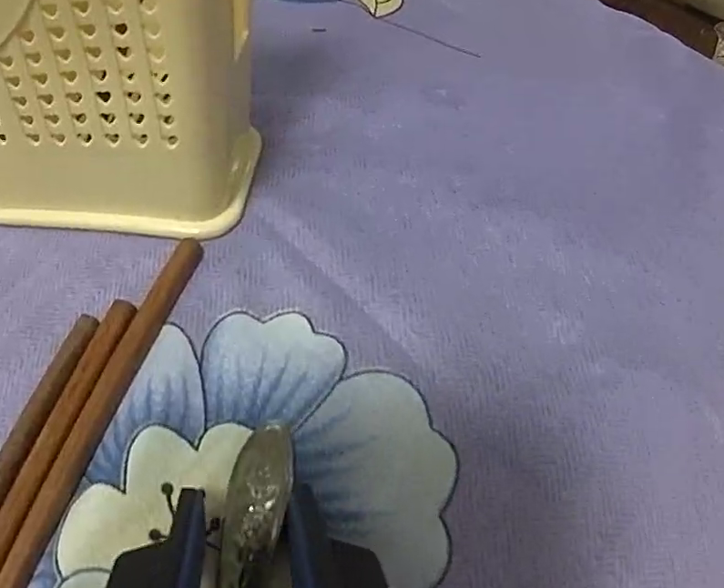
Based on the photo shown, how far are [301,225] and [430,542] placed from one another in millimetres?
105

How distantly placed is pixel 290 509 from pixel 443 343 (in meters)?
0.065

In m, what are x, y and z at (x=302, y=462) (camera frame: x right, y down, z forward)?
(-0.013, 0.040, 0.128)

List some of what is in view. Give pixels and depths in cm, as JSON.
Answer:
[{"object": "metal spoon", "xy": [260, 511], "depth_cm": 11.3}, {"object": "big blue-and-white printed flower", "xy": [341, 402], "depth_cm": 13.9}]

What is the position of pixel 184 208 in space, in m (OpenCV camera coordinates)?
(-0.054, -0.027, 0.166)

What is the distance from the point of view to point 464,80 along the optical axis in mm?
250

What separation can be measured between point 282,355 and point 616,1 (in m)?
0.550

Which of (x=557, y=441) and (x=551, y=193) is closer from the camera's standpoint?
(x=557, y=441)

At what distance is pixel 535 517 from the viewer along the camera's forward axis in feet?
0.405

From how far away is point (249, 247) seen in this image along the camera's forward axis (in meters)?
0.171

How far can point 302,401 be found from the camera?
0.453ft

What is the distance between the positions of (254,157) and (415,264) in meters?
0.070

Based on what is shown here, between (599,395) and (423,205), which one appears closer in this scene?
(599,395)

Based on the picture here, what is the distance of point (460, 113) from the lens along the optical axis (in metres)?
0.230

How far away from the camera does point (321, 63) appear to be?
0.248m

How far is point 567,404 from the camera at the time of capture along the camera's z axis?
0.474ft

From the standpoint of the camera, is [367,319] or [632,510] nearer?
[632,510]

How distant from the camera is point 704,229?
0.199 m
